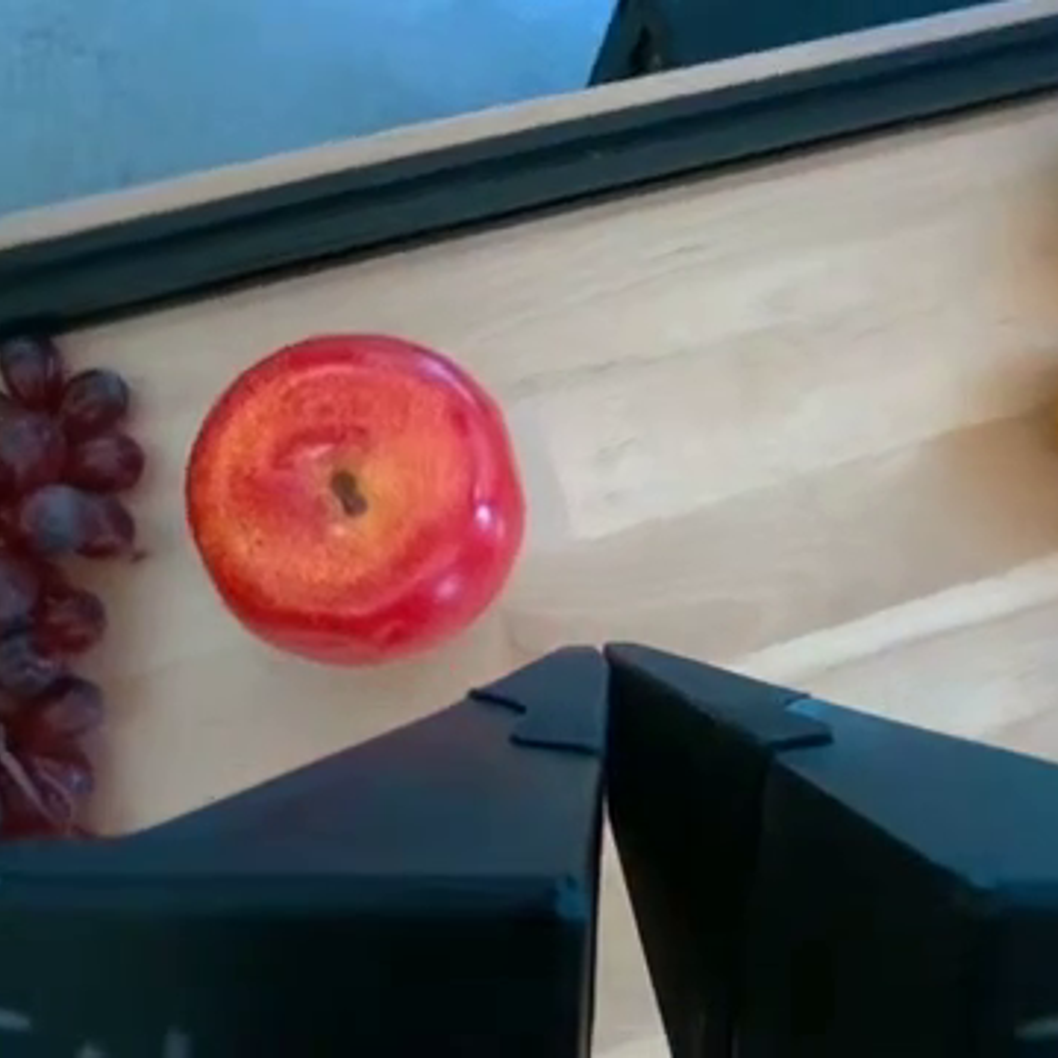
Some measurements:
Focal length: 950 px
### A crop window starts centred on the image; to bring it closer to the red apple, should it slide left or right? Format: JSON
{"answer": "left"}

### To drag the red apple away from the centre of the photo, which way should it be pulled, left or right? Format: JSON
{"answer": "left"}

